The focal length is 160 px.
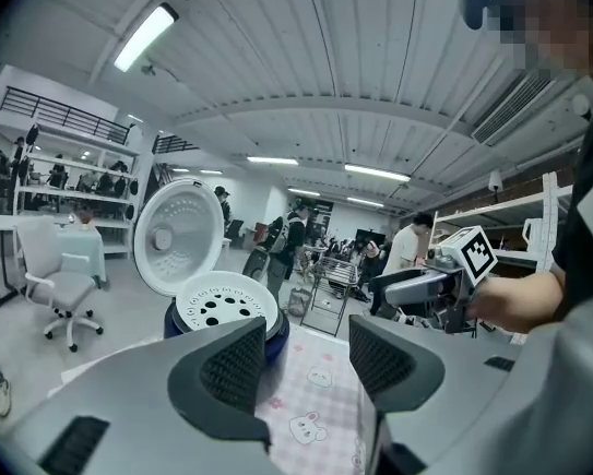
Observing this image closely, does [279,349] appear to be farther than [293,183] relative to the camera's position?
No

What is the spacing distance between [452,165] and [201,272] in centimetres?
372.3

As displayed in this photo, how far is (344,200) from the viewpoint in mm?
4390

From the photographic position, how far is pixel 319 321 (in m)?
2.129

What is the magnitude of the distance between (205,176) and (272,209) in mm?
2364

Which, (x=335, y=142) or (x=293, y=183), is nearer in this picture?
(x=335, y=142)

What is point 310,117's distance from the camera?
7.396 feet

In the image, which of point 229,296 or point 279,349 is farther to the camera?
point 229,296

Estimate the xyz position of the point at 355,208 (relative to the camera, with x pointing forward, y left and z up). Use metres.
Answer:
(4.320, -1.609, 0.810)

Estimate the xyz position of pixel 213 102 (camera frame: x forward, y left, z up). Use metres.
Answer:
(2.125, 1.389, 2.220)

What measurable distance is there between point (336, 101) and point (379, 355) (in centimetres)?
242.6

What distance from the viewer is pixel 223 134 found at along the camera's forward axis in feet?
10.388

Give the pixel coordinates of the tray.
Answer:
(227, 301)

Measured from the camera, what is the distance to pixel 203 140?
3.361m

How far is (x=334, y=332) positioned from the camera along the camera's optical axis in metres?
1.938

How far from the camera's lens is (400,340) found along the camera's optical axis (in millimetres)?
51

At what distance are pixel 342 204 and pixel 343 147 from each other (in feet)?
5.666

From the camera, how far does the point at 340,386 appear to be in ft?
1.308
